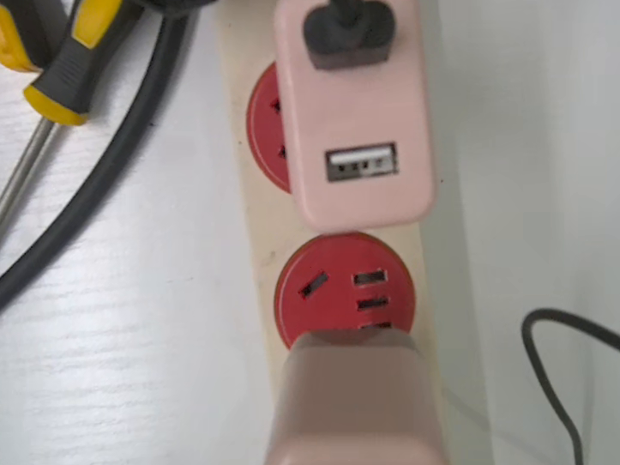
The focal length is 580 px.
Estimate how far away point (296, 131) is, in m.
0.100
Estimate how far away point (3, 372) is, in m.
0.180
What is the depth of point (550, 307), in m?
0.187
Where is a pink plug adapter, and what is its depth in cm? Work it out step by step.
Location: (355, 113)
Edge pixels: (282, 113), (426, 98)
Size in pixels = sqrt((426 - 282)^2 + (113 - 98)^2) = 145 px
Actual size ≈ 2.5 cm
Depth = focal length * actual size / size in pixels = 580 * 2.5 / 145 = 10.0 cm
